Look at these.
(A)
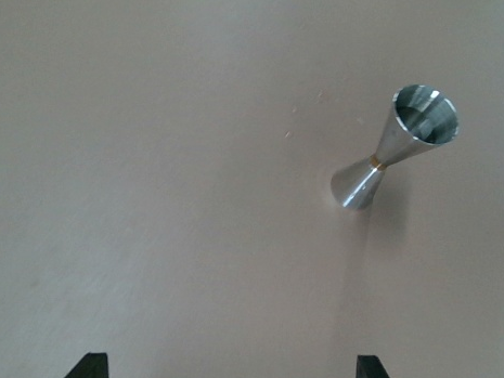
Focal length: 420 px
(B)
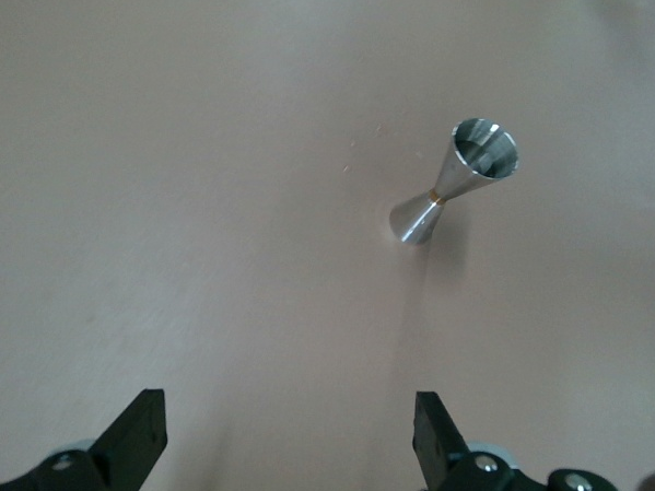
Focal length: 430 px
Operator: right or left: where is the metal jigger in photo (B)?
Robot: Right.
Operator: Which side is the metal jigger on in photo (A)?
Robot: Right.
